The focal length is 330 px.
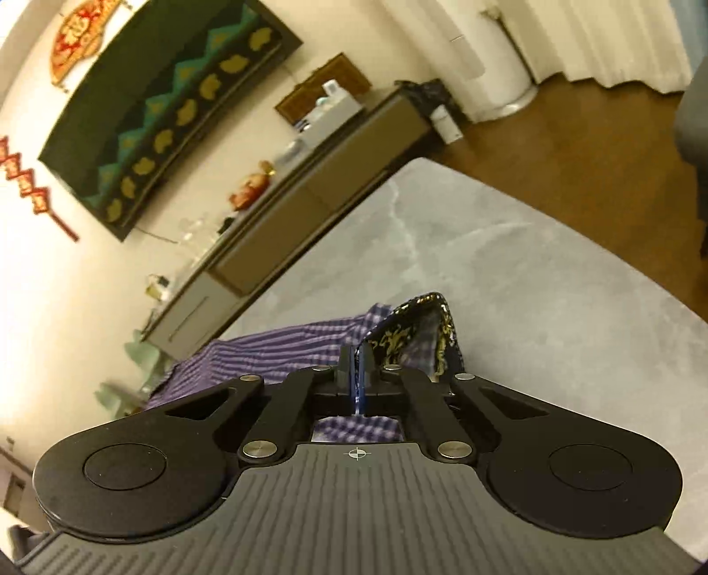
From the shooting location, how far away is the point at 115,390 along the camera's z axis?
6.597 ft

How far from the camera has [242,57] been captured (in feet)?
3.913

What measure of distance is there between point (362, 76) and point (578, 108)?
105.4 cm

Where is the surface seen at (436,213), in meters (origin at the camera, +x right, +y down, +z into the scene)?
(0.079, -0.077, 0.335)

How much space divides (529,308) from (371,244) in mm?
222

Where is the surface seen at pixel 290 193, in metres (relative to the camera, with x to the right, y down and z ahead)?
(-0.290, -0.390, 1.323)

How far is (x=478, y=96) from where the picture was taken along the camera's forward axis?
4.318 ft

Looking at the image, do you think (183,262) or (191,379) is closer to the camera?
(191,379)

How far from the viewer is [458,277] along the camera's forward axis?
0.844 ft

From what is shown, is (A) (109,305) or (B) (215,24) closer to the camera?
(B) (215,24)

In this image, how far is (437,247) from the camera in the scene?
29.7cm

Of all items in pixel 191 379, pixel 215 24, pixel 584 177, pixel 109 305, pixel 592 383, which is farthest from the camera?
pixel 109 305

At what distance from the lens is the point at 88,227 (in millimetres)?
1455

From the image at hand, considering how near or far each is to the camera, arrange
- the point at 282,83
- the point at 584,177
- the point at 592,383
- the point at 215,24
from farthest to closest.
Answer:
the point at 282,83 > the point at 215,24 > the point at 584,177 > the point at 592,383

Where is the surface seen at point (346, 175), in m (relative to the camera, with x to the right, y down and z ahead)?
(-0.060, -0.468, 1.340)

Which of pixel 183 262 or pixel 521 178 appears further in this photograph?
pixel 183 262

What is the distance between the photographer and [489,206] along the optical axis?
283mm

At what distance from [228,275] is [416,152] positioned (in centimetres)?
105.8

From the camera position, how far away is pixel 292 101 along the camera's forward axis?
4.690 ft

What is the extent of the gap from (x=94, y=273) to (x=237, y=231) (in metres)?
1.175

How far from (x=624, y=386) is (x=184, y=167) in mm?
1840

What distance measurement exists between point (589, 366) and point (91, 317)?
8.269ft

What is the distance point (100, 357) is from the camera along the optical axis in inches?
72.78
